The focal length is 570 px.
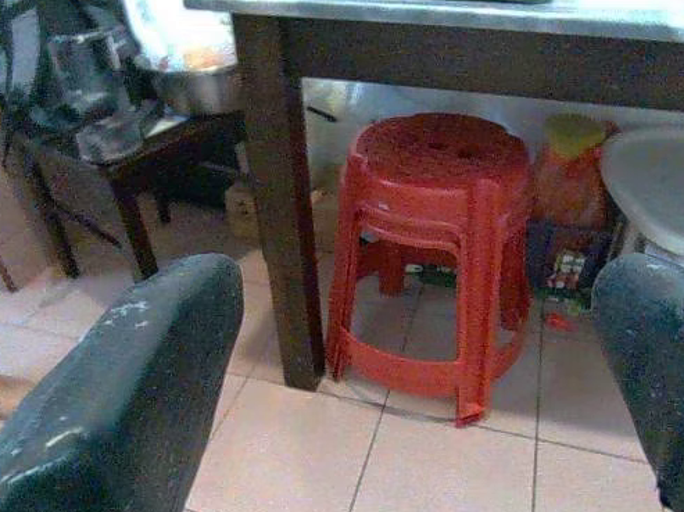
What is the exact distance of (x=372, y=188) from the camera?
832 mm

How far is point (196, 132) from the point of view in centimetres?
107.2

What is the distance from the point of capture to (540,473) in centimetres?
91.5

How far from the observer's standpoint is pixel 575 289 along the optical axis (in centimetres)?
124.3

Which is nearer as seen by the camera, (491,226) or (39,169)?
(491,226)

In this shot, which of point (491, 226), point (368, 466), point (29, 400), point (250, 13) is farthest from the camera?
point (368, 466)

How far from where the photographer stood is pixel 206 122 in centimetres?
109.4

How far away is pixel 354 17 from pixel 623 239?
74.7cm

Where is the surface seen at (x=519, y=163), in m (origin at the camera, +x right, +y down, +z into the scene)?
(0.275, -0.144, 0.851)

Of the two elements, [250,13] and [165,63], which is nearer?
[250,13]

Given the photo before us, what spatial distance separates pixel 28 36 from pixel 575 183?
42.23 inches

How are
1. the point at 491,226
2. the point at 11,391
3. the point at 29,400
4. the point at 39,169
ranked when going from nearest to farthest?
the point at 29,400 < the point at 491,226 < the point at 11,391 < the point at 39,169

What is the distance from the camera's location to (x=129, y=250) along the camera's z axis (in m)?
1.068

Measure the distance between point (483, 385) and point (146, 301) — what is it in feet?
3.077

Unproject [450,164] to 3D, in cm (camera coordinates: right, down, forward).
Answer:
(16.3, -13.8, 83.7)

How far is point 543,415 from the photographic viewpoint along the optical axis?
100.4cm

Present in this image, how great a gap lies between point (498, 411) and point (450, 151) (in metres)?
0.489

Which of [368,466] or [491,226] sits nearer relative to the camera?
[491,226]

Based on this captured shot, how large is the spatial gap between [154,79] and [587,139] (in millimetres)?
858

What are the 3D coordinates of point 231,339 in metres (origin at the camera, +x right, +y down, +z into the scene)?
(-0.020, 0.015, 0.102)

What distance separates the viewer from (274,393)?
1.091m

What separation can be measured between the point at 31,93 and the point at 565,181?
40.62 inches

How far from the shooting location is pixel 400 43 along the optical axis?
0.639m
